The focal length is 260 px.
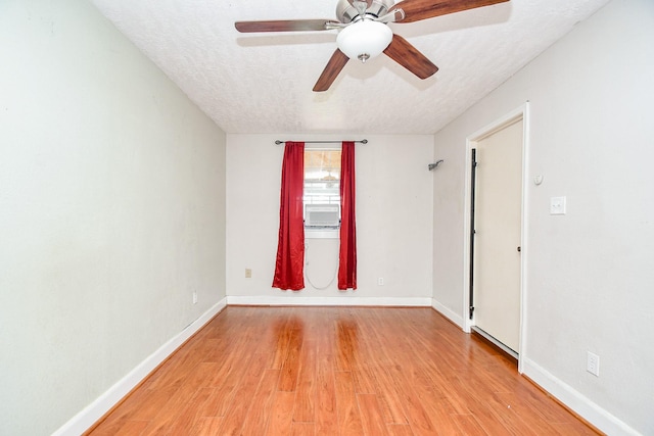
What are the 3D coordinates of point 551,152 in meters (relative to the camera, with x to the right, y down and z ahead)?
(1.53, -0.45, 1.79)

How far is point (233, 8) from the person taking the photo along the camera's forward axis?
1487 millimetres

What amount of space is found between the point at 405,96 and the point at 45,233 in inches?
108

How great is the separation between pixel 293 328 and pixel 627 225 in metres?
2.73

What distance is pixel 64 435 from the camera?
1.31 metres

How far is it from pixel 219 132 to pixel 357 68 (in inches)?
82.9

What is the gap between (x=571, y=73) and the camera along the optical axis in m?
1.65

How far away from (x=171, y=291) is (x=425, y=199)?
3.21m

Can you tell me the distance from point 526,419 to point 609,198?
4.47 feet

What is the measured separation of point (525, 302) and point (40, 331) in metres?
2.94

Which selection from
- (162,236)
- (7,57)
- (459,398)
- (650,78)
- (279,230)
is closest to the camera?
(7,57)

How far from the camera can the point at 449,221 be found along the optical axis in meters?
3.22

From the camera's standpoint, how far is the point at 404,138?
12.1 feet

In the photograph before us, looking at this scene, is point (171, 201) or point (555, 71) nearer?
point (555, 71)

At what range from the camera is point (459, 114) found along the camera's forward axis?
117 inches

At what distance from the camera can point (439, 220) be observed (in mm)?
3461

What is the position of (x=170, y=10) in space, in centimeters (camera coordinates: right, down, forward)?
(-90, -119, 150)

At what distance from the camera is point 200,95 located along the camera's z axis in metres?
2.53

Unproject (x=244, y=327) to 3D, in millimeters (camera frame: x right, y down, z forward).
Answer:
(-917, 1219, 2920)

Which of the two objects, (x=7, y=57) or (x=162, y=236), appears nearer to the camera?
(x=7, y=57)

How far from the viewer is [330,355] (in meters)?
2.29

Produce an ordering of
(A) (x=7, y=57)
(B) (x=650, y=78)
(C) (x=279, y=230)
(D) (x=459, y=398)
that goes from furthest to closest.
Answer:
(C) (x=279, y=230), (D) (x=459, y=398), (B) (x=650, y=78), (A) (x=7, y=57)
